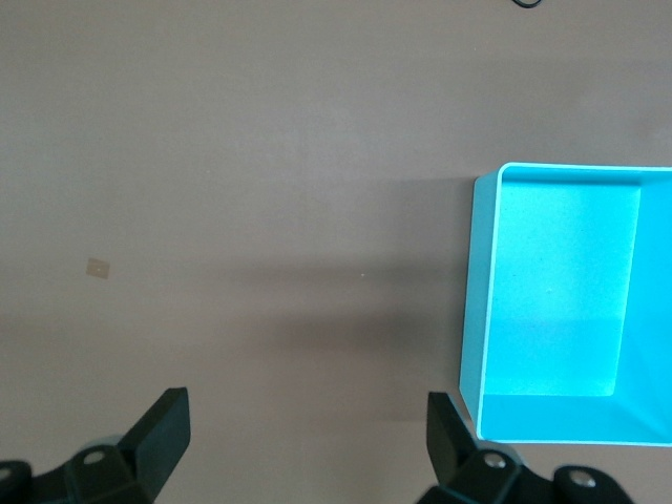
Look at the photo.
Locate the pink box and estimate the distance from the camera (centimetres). I'd need a view that shows the pink box, and this one doesn't.
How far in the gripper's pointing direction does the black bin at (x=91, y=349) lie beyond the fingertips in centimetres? I can't tell, because I don't see any black bin.
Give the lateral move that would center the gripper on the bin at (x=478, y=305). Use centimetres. Just about 18.2 centimetres to the right.
